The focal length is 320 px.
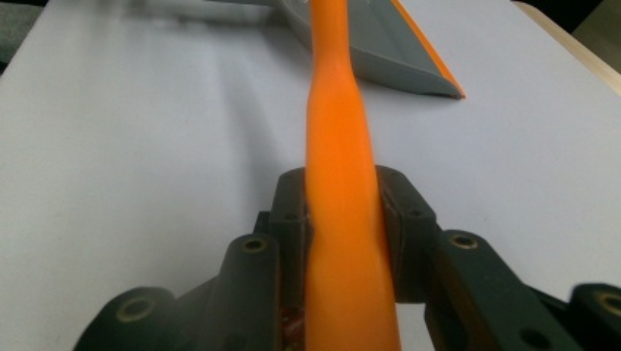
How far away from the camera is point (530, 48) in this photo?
336 mm

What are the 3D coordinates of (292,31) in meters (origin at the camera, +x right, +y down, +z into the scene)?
(-0.015, -0.125, 0.273)

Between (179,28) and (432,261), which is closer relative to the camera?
(432,261)

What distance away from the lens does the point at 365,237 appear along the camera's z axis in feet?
0.258

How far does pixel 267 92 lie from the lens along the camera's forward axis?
21.8 centimetres

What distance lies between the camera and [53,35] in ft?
0.712

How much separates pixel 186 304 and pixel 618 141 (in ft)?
1.110

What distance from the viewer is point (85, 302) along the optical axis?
0.122 meters

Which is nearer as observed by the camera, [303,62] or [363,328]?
[363,328]

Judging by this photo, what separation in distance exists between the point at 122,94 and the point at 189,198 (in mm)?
90

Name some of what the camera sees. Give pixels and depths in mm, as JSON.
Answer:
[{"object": "orange brush handle", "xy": [341, 242], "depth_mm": 78}, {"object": "grey dustpan", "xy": [381, 44], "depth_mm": 281}]

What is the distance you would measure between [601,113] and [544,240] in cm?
18.3

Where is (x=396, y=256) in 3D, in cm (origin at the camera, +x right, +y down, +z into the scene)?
(2.1, 2.0, 7.7)

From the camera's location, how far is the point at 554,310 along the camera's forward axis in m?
0.061

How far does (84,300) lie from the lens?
0.122m

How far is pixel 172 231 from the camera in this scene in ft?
0.476

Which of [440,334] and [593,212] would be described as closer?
[440,334]

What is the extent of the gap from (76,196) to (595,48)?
1647 millimetres
